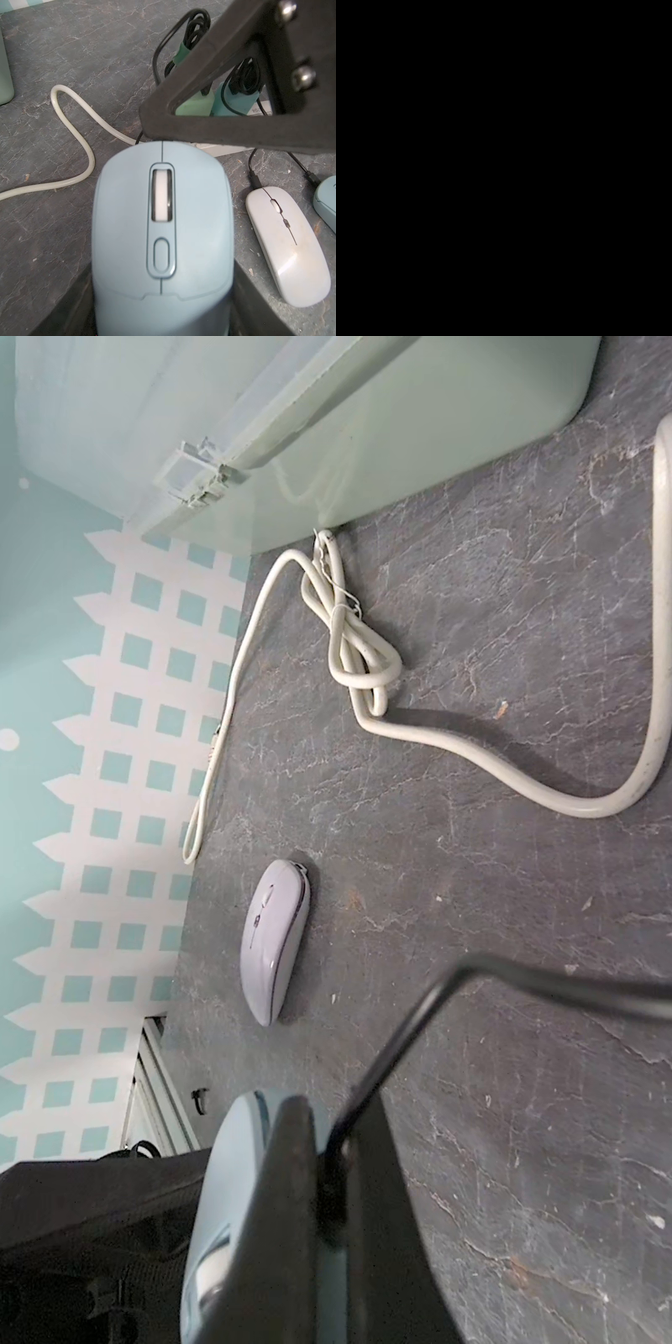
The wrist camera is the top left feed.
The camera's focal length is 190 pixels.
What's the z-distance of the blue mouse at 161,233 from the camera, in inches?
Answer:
The range from the camera to the blue mouse at 161,233 is 2.6 inches.
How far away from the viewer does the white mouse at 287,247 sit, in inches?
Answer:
The white mouse at 287,247 has a depth from the camera of 7.2 inches.
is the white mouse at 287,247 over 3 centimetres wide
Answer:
Yes
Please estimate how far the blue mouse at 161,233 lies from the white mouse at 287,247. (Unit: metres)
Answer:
Going straight from the blue mouse at 161,233 to the white mouse at 287,247 covers 0.177 metres.
